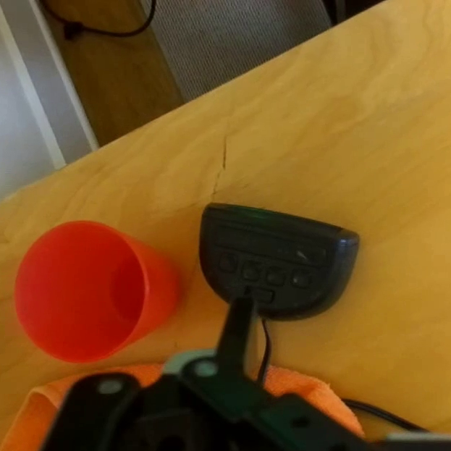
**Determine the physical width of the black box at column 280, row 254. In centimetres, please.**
My estimate is 6.2 centimetres.

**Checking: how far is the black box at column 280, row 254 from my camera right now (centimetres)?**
About 31.5 centimetres from the camera.

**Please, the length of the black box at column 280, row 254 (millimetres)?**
Approximately 93 millimetres.

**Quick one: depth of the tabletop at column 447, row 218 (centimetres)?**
34.5 centimetres, roughly.

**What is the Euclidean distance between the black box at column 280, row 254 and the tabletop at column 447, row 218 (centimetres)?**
Approximately 11.4 centimetres.

